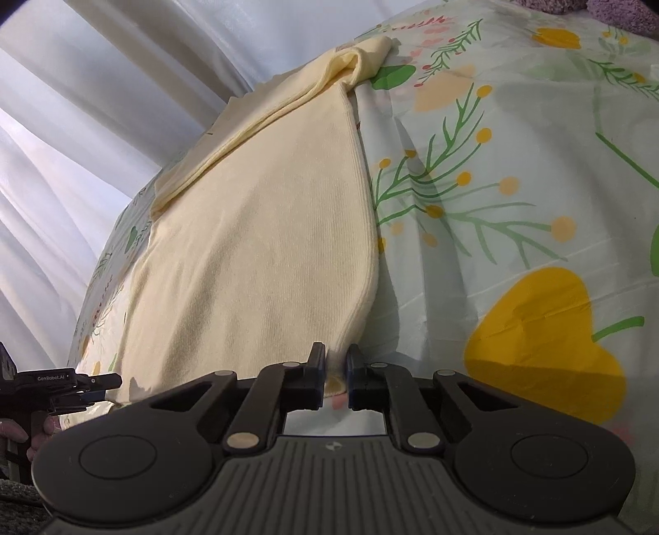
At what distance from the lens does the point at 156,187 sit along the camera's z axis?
1.703 feet

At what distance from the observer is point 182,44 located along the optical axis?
435mm

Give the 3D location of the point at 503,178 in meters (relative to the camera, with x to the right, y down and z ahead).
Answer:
(0.095, -0.056, 0.146)

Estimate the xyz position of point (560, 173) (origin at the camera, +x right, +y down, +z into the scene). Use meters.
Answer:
(0.118, -0.055, 0.120)

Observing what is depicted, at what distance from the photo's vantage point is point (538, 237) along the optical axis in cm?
12.1

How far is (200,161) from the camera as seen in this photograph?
0.445 metres

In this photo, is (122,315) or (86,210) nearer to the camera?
(122,315)

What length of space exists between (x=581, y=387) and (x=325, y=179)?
0.226 meters

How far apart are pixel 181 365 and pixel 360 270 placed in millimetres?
178

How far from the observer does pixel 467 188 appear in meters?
0.163

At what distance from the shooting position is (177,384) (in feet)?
0.754

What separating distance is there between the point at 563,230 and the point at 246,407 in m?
0.146

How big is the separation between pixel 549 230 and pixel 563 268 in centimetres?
2.2

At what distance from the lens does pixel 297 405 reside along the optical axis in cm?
9.0

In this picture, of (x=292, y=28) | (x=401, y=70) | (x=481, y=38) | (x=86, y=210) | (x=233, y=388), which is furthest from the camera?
(x=86, y=210)

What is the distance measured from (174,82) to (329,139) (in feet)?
1.641

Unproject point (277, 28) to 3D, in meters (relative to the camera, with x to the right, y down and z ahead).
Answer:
(-0.110, -0.493, 0.447)

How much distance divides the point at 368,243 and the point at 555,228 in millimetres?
109

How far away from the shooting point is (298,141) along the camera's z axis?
302 mm

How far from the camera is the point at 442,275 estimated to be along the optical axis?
147mm

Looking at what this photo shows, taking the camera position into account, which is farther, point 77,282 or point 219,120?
point 77,282

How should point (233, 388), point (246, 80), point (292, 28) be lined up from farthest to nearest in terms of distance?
point (246, 80)
point (292, 28)
point (233, 388)

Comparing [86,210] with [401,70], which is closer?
[401,70]
